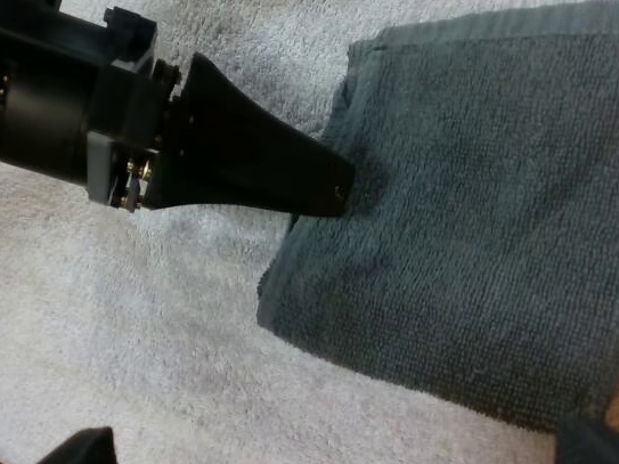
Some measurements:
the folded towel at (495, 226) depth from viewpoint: 276 mm.
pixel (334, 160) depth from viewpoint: 279 mm.
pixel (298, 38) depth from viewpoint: 350 mm.
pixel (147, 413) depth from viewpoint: 362 mm.
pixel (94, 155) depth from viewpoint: 229 mm.
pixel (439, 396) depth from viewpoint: 282 mm.
